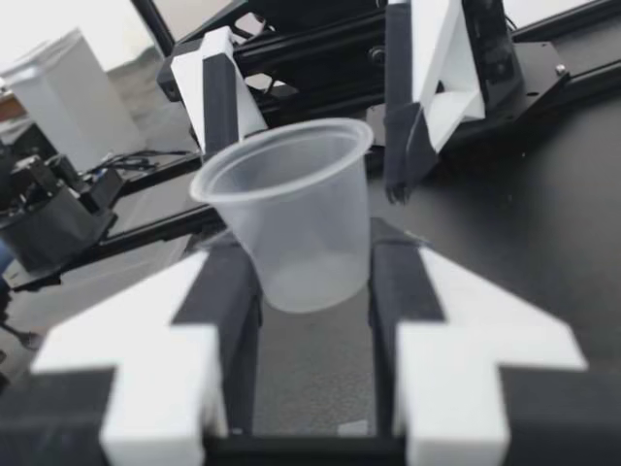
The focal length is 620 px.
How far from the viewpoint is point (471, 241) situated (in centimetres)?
47.2

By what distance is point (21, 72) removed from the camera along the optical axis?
3.170 m

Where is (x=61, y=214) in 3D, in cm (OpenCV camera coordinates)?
(-28.9, -3.3, 72.6)

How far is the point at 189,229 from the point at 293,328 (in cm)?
28.3

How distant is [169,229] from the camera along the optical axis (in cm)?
72.7

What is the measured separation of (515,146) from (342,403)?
0.300 metres

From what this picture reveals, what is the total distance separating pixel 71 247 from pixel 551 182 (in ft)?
1.755

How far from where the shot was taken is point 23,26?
12.709 ft

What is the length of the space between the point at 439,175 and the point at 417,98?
38.7cm

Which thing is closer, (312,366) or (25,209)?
(312,366)

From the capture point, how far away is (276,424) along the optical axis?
0.402 metres

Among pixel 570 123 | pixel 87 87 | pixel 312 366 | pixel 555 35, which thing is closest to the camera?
pixel 312 366

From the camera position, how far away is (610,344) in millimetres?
343

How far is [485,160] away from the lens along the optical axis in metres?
0.558

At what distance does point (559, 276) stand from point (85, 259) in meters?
0.556

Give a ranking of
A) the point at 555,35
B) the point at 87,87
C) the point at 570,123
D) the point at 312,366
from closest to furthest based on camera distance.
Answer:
the point at 312,366
the point at 570,123
the point at 555,35
the point at 87,87

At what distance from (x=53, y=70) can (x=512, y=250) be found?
131.61 inches

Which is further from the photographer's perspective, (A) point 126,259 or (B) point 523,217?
(A) point 126,259

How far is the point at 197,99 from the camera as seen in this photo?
0.244m

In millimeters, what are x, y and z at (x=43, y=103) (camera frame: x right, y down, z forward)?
(-1387, -728, 3239)

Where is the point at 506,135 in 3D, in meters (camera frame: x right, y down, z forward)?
(0.181, -0.097, 0.562)

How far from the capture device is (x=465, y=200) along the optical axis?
0.522m
